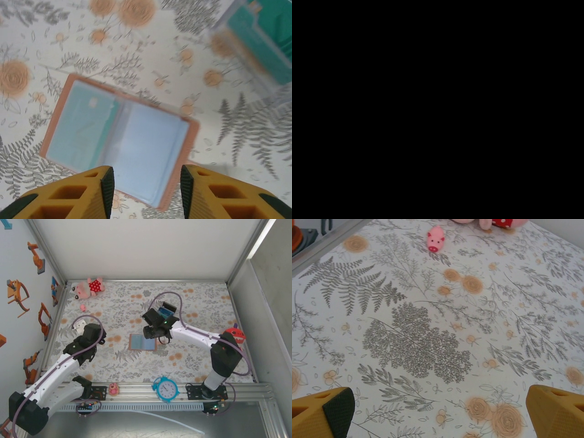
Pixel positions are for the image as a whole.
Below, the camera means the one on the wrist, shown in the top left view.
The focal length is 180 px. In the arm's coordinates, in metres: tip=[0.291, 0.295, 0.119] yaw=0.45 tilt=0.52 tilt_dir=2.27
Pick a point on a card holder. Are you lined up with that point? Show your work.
Card holder: pixel (123, 137)
Spot straight below the gripper: (160, 146)
Offset right in the image ~ -0.039 m
Offset up in the image ~ 0.008 m
Image right, in the arm's axes = (cos(yaw), sin(yaw)) = (cos(0.45), sin(0.45)) = (0.900, 0.435)
Image up, in the arm's axes = (-sin(yaw), cos(yaw)) = (-0.435, 0.900)
Move = offset right * image right + offset up * image up = -0.039 * (0.900, 0.435) + 0.008 * (-0.435, 0.900) = (-0.039, -0.010) m
New position = tip + move = (0.291, 0.295) + (-0.039, -0.010) = (0.252, 0.285) m
Distance to move = sqrt((-0.039)**2 + (-0.010)**2) = 0.040 m
Lined up (within 0.02 m)? 0.040 >= 0.02, so no
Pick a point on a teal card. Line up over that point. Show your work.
Teal card: pixel (78, 123)
Spot straight below the gripper: (160, 146)
Offset right in the image ~ -0.096 m
Offset up in the image ~ 0.023 m
Image right, in the arm's axes = (cos(yaw), sin(yaw)) = (cos(0.45), sin(0.45)) = (0.900, 0.435)
Image up, in the arm's axes = (-sin(yaw), cos(yaw)) = (-0.435, 0.900)
Move = offset right * image right + offset up * image up = -0.096 * (0.900, 0.435) + 0.023 * (-0.435, 0.900) = (-0.096, -0.021) m
New position = tip + move = (0.291, 0.295) + (-0.096, -0.021) = (0.195, 0.274) m
Distance to move = sqrt((-0.096)**2 + (-0.021)**2) = 0.098 m
Lined up to begin with (within 0.02 m)? 0.098 >= 0.02, so no
